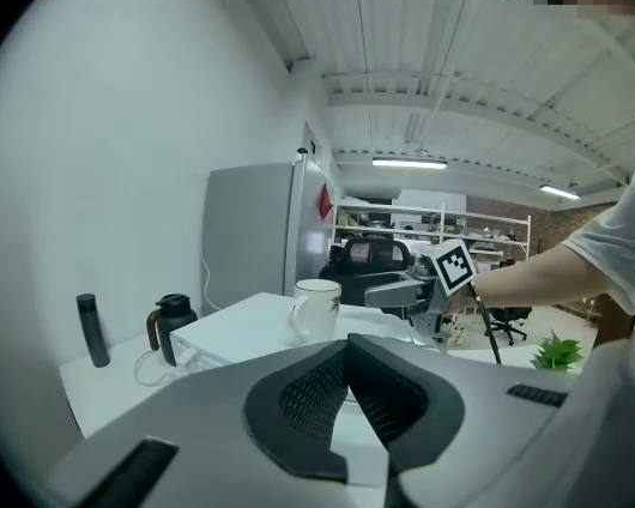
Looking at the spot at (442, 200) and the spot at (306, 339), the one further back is the spot at (442, 200).
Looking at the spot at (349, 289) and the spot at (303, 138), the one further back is the spot at (303, 138).
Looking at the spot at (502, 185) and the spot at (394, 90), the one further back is the spot at (502, 185).
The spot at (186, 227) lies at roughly 0.78 metres from the camera.
